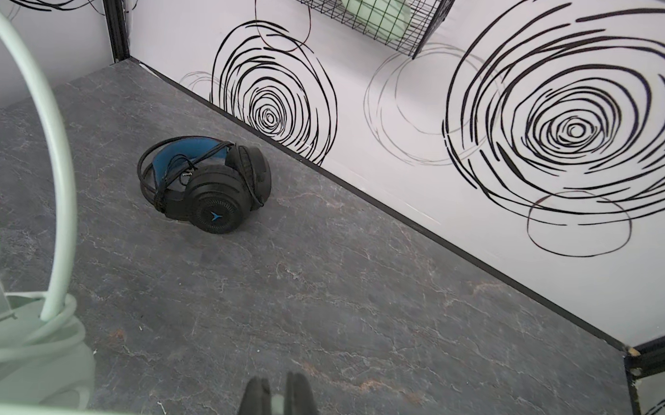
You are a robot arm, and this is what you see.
Q1. Estimate the camera's range to the surface at column 405, row 396. In cm, please. Round it. Tell me briefly.
A1. It's 43 cm away.

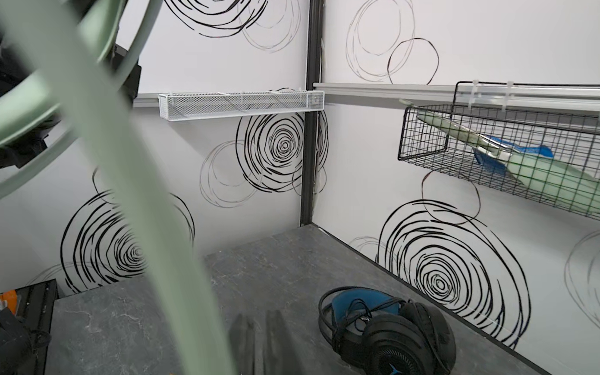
Q2. Estimate the camera's range to the surface at column 202, row 163. In cm, please. Round it. Tell me briefly.
A2. It's 76 cm away.

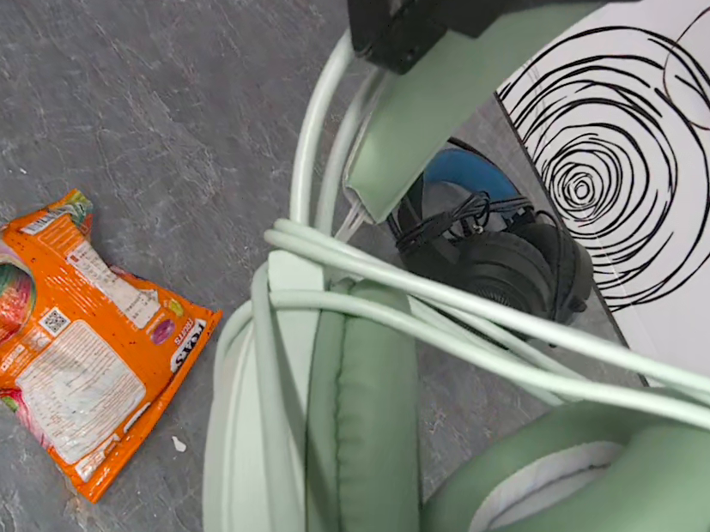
Q3. Estimate the camera's range to the surface at column 405, row 366. In cm, please. Round it. Tell me briefly.
A3. It's 15 cm away.

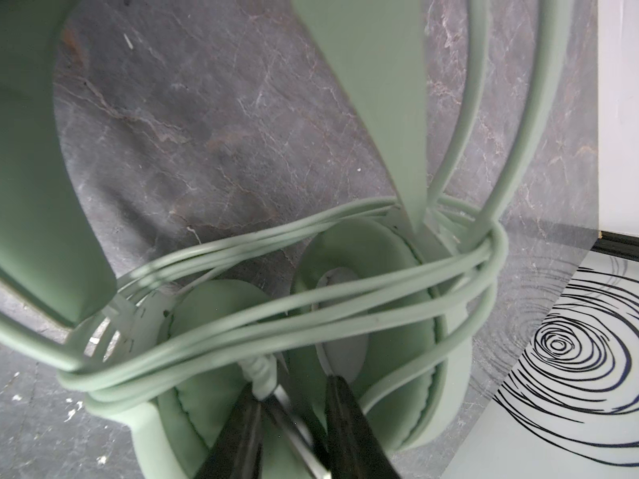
Q4. Estimate the camera's range to the surface at column 245, row 15. In cm, please. Round it. Tell me briefly.
A4. It's 14 cm away.

